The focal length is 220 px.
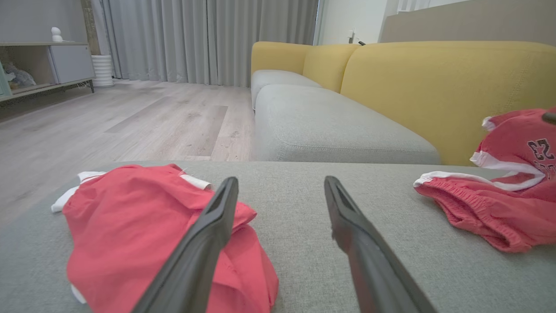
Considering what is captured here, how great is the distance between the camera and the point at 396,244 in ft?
0.748

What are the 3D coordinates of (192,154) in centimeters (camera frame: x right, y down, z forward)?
(-47.1, -0.8, 120.7)

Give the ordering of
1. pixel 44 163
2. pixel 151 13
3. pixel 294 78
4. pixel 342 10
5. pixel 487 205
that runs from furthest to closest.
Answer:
pixel 151 13 → pixel 342 10 → pixel 294 78 → pixel 44 163 → pixel 487 205

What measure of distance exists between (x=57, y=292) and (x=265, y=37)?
3.593 metres

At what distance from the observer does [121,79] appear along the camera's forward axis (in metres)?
3.100

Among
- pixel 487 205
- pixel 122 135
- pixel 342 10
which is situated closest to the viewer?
pixel 487 205

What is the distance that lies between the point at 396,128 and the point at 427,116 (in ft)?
0.514

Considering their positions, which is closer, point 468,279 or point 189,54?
point 468,279

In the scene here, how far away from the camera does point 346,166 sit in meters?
0.417

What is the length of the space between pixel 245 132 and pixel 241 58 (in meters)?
2.171

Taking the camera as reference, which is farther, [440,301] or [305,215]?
[305,215]

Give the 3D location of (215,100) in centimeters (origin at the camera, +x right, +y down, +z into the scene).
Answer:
(-68.5, -61.1, 241.5)

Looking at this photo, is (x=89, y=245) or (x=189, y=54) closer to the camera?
(x=89, y=245)

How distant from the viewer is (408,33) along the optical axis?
4.486 feet

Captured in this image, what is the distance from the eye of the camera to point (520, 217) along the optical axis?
21.8 cm

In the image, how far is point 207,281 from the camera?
0.063m

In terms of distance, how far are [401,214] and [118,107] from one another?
90.19 inches

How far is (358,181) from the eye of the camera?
0.355 m

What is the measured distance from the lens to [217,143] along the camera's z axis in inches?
54.04

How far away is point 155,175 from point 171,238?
0.193 ft

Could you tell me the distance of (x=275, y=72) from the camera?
2.233 m

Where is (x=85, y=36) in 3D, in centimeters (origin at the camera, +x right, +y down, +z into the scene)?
(-220.1, -137.7, 244.0)

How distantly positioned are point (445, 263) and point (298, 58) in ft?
8.932
